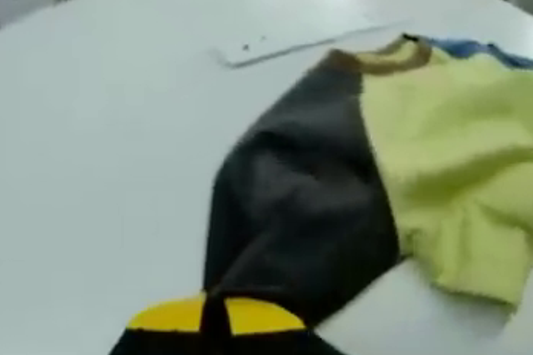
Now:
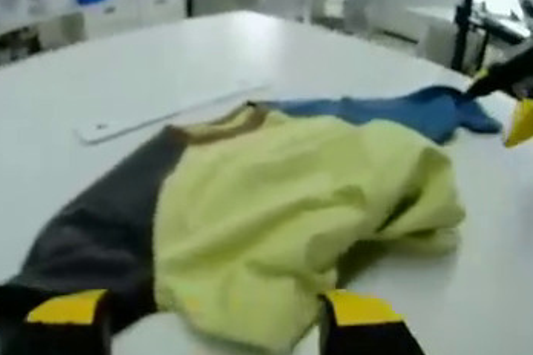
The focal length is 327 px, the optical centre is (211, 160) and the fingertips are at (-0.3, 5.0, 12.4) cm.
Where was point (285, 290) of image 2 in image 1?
[520, 243]
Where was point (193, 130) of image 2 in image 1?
[363, 58]
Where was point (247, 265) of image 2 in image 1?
[482, 209]
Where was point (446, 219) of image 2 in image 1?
out of view
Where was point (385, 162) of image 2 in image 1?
out of view
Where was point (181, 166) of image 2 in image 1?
[367, 94]
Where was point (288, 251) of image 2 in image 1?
[519, 201]
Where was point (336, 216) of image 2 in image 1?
out of view
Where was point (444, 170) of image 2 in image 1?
out of view
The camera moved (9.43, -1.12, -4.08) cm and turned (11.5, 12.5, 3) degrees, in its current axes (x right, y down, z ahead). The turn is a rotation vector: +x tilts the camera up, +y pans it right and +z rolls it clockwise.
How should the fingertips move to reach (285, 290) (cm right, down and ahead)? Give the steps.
In image 1: (520, 243)
Lens distortion: too large to triangulate
Estimated depth: about 17.5 cm
Right of the camera: about 4.3 cm
Down from the camera: about 7.6 cm
From the fingertips = (right, down, depth) - fingertips = (4.3, 7.6, 17.5) - (-0.3, 5.0, 12.4) = (4.6, 2.6, 5.1) cm
Between the fingers? no
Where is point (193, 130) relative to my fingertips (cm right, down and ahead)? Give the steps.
In image 1: (363, 58)
Lens distortion: too large to triangulate
Estimated depth: about 35.1 cm
Right of the camera = (x - centre x) * depth / focal length = (193 - 211) * 35.1 / 327 = -1.9 cm
Down from the camera = (y - centre y) * depth / focal length = (130 - 160) * 35.1 / 327 = -3.2 cm
From the fingertips = (right, down, depth) - fingertips = (-1.9, -3.2, 35.1) - (-0.3, 5.0, 12.4) = (-1.6, -8.2, 22.7) cm
Between the fingers? no
